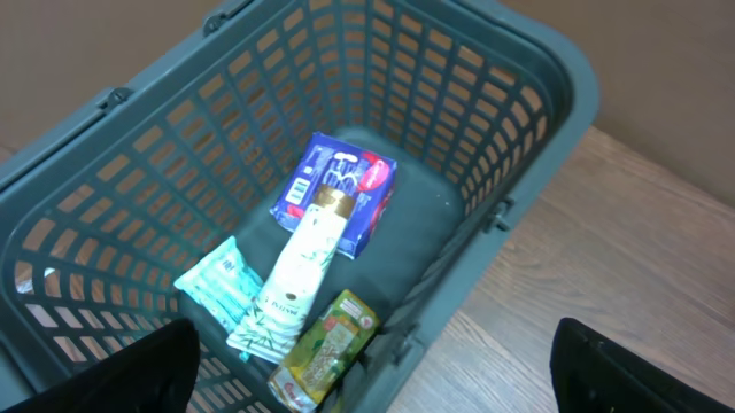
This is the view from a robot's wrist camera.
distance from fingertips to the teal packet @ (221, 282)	39 centimeters.
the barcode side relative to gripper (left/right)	Left.
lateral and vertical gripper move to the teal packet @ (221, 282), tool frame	18 centimeters left, 20 centimeters down.
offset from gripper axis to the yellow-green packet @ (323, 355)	5 centimeters left, 24 centimeters down.
